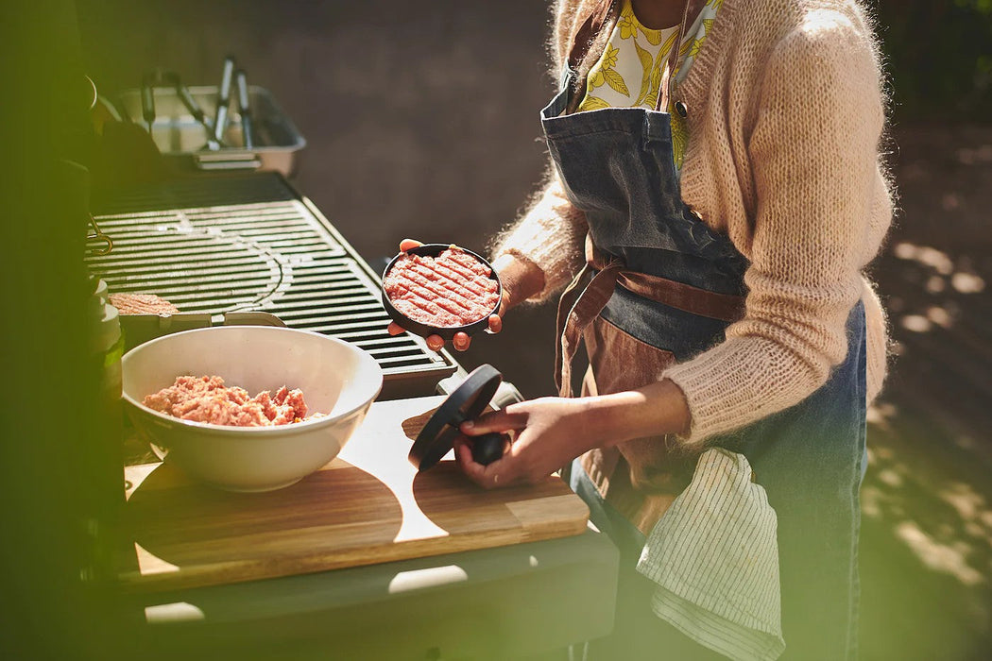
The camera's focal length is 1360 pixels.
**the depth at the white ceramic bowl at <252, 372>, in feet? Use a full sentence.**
From the viewpoint of this photo, the white ceramic bowl at <252, 372> is 4.3 feet away.

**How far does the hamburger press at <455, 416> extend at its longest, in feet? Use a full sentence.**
At its longest, the hamburger press at <455, 416> measures roughly 0.4 feet.

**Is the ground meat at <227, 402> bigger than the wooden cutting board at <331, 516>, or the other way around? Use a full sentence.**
Size-wise, of the ground meat at <227, 402> and the wooden cutting board at <331, 516>, the bigger one is the wooden cutting board.

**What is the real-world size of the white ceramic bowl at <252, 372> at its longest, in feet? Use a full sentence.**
The longest visible dimension of the white ceramic bowl at <252, 372> is 0.8 feet.

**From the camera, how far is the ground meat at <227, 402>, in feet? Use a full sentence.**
Seen from the camera, the ground meat at <227, 402> lies at a depth of 3.9 feet.

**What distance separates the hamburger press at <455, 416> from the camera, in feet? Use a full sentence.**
The hamburger press at <455, 416> is at a depth of 4.0 feet.

